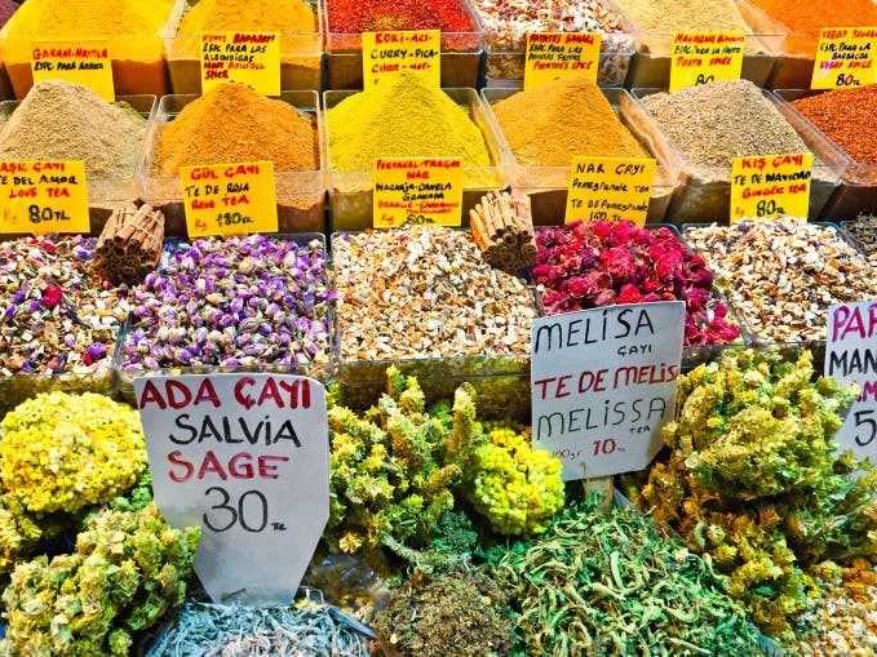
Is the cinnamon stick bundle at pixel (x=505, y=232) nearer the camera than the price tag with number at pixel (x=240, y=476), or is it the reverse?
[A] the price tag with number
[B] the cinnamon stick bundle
[A] the price tag with number
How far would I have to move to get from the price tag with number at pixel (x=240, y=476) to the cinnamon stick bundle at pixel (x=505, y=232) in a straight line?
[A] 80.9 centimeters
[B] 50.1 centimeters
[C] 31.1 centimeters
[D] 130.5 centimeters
[B] 50.1 centimeters
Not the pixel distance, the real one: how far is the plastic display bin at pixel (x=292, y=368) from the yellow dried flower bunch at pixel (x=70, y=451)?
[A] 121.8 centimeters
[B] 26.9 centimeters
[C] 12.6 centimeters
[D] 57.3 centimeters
[B] 26.9 centimeters
